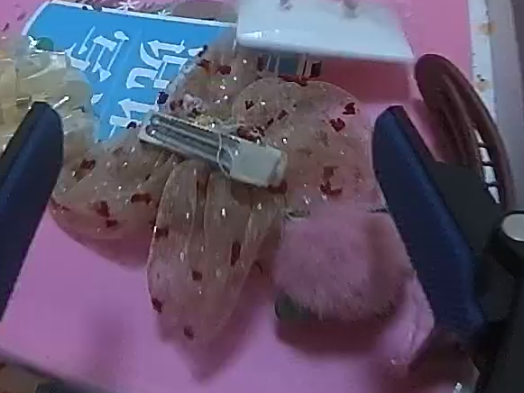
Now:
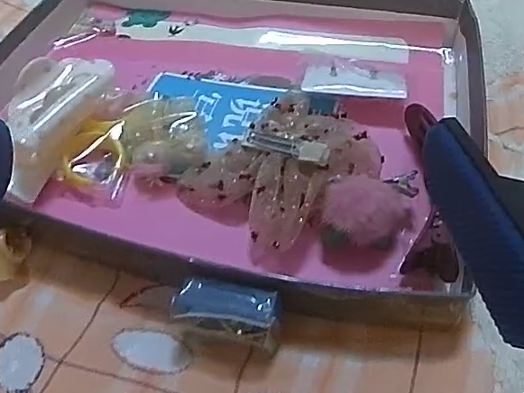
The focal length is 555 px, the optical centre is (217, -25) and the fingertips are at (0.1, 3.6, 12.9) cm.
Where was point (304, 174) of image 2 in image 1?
[240, 202]
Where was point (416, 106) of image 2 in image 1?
[429, 58]
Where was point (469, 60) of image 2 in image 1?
out of view
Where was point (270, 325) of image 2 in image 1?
out of view
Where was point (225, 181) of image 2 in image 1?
[110, 202]
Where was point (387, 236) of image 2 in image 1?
[384, 309]
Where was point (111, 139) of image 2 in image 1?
out of view
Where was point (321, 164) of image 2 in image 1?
[272, 184]
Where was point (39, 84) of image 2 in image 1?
out of view
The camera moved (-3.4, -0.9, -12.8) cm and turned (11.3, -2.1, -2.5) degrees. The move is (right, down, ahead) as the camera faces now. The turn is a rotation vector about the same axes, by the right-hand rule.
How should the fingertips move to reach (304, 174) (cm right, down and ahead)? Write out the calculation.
Match in image 1: (240, 202)
Lens distortion: significant, but it mostly cancels in the depth
Without the rotation = (240, 202) rotated by (-11.3, 2.1, 2.5) degrees = (251, 345)
Shift in y = 345 - 174 = 171 px
Pixels from centre = 345 - (-25) = 370 px
Depth = (focal length · move down - pixels from centre · move ahead) / shift = (555 · (-0.9) - 370 · (-12.8)) / 171 = (-499.5 - (-4736)) / 171 = 4236.5 / 171 = 24.8 cm
Right of the camera ≈ 4.1 cm
Down from the camera ≈ 9.4 cm
Offset = (right, down, depth) - fingertips = (4.1, 9.4, 24.8) - (0.1, 3.6, 12.9) = (4.0, 5.8, 11.9) cm
Would closing now pinch that exact spot? no
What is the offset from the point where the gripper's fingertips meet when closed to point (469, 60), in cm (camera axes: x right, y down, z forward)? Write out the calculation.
Match in image 1: out of view, so can't triangulate
Depth ≈ 31.9 cm
Right of the camera ≈ 15.8 cm
Down from the camera ≈ 5.3 cm
Offset = (right, down, depth) - fingertips = (15.8, 5.3, 31.9) - (0.1, 3.6, 12.9) = (15.7, 1.7, 19.0) cm
Would closing now pinch that exact spot? no
